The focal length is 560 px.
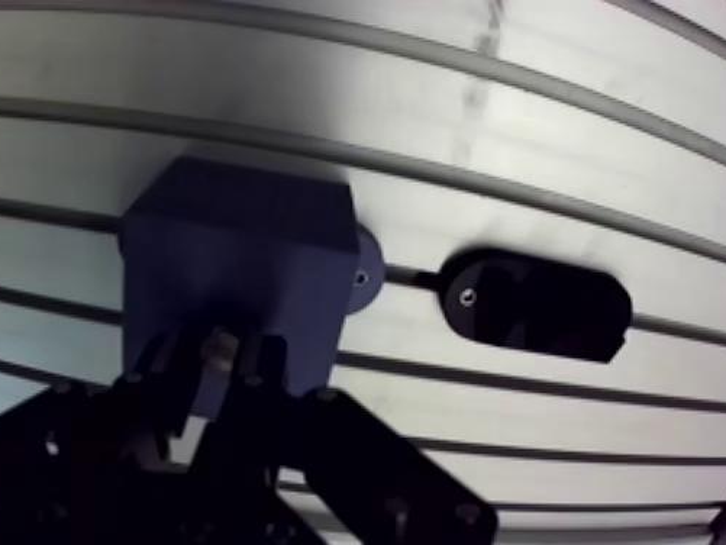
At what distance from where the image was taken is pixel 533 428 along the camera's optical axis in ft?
0.997

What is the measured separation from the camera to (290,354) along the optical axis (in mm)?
185

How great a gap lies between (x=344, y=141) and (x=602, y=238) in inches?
5.20

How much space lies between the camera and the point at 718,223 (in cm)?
25.1

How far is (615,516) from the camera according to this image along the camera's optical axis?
0.356 m

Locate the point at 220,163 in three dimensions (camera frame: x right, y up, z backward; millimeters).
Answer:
(-59, 46, -225)

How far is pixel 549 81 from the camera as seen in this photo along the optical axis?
0.732 feet

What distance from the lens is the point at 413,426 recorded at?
29.6cm

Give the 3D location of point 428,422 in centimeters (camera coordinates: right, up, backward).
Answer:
(3.6, -8.2, -29.5)

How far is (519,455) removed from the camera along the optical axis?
316mm

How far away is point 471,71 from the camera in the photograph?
0.719 ft

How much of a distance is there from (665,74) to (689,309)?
5.19 inches

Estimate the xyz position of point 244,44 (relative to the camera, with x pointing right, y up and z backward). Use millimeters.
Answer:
(-46, 91, -203)

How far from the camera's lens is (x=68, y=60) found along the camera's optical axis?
19.8cm

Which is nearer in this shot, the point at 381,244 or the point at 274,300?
the point at 274,300

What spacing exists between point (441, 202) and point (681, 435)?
0.245m

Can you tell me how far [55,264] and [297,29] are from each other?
0.519ft

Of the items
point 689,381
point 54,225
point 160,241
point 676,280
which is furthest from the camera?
point 689,381

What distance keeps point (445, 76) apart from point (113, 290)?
180mm

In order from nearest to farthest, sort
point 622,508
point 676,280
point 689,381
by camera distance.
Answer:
point 676,280 → point 689,381 → point 622,508

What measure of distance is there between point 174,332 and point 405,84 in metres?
0.131

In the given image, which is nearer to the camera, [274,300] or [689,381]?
[274,300]

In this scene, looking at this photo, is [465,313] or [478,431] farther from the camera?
[478,431]
